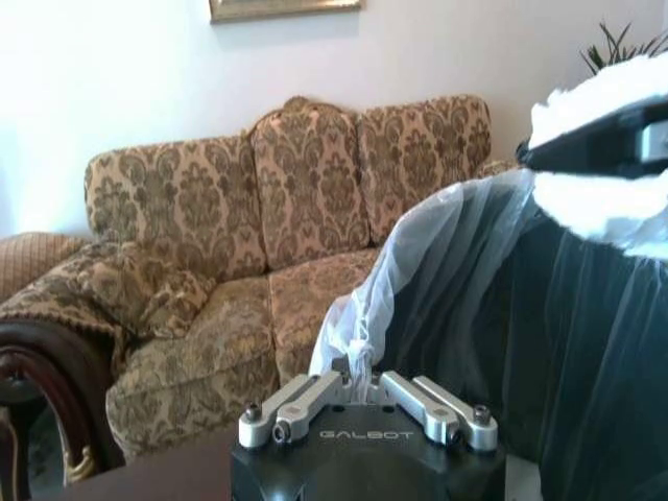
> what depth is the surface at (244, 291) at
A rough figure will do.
roughly 148 cm
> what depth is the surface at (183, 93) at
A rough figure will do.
roughly 177 cm
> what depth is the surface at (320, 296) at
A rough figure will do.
roughly 132 cm
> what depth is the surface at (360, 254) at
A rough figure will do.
roughly 168 cm
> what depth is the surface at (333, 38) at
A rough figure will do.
roughly 189 cm
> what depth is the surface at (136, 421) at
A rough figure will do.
roughly 105 cm
